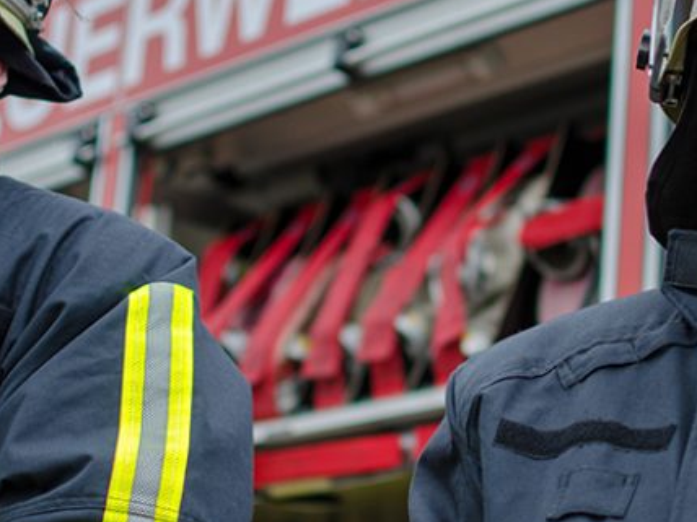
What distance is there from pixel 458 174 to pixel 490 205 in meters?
0.39

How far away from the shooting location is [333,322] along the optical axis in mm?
4893

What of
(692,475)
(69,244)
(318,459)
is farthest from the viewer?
(318,459)

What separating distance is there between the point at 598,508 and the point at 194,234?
3731 millimetres

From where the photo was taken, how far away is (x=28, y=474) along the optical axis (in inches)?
84.4

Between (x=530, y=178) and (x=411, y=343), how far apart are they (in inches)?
21.2

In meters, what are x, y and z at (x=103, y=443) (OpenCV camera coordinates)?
(-0.26, 0.19, 2.17)

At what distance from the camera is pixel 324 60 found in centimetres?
474

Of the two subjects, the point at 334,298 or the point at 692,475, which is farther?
the point at 334,298

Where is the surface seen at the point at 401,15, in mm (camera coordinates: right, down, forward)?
(119, -555, 4571)

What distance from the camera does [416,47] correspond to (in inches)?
179

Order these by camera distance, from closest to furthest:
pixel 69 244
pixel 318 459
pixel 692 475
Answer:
pixel 692 475, pixel 69 244, pixel 318 459

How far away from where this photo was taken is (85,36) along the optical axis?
219 inches

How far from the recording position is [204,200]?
5569mm

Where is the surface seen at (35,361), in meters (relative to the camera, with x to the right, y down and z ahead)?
(-0.35, 0.11, 2.27)

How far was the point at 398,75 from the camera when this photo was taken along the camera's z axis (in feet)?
15.6

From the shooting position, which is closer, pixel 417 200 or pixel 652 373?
pixel 652 373

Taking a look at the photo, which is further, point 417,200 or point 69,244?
point 417,200

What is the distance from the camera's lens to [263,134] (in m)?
5.18

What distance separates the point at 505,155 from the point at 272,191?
0.81 m

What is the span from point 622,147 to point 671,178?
1.51 metres

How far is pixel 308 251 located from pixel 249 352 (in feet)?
1.39

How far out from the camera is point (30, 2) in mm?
2684
